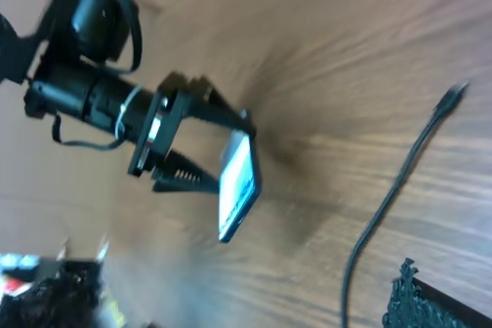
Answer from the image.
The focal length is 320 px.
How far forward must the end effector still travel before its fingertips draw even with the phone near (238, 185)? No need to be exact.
18 cm
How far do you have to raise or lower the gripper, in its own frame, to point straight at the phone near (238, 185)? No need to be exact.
6 cm down
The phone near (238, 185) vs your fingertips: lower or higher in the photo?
higher
